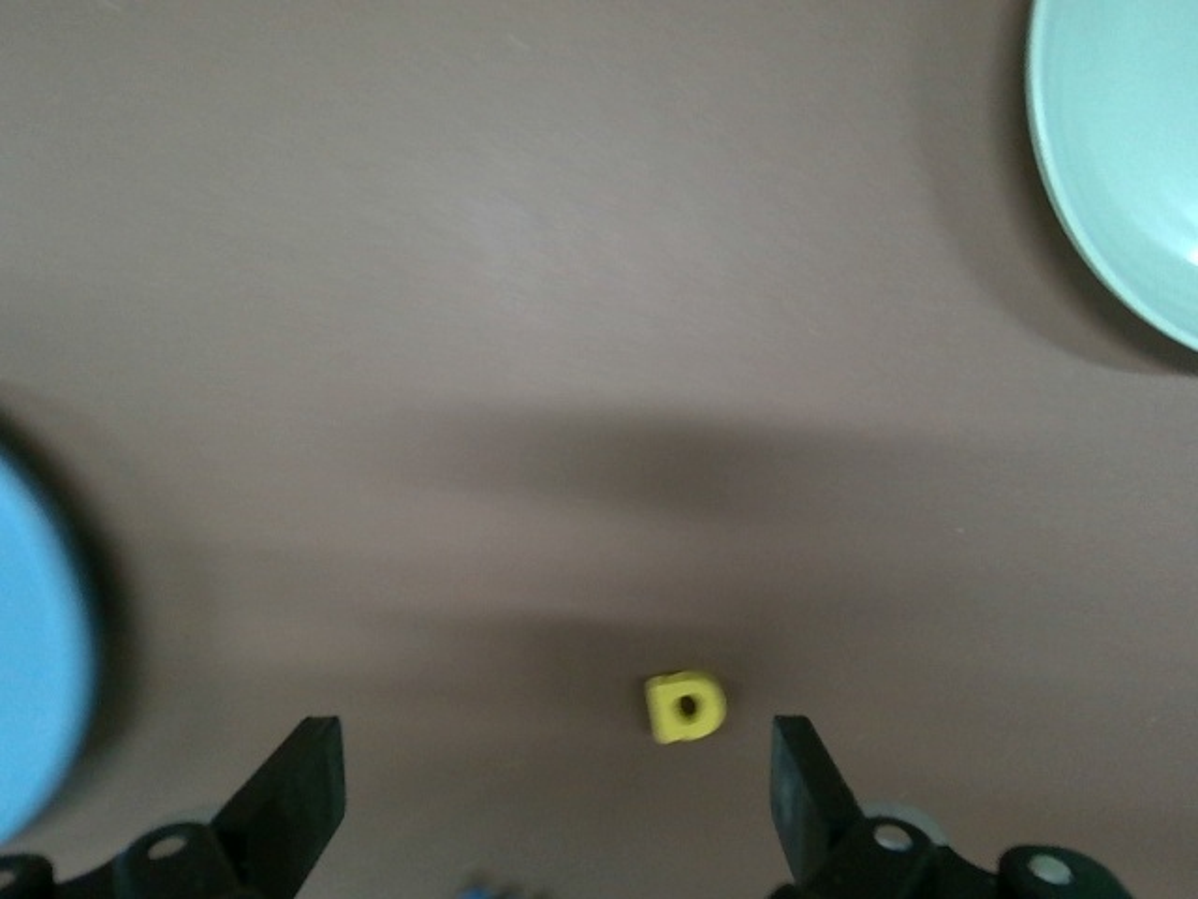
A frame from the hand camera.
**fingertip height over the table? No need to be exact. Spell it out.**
Eleven centimetres.

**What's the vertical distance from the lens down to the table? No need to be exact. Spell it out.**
Twenty-six centimetres.

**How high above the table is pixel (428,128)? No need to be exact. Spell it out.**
Zero centimetres.

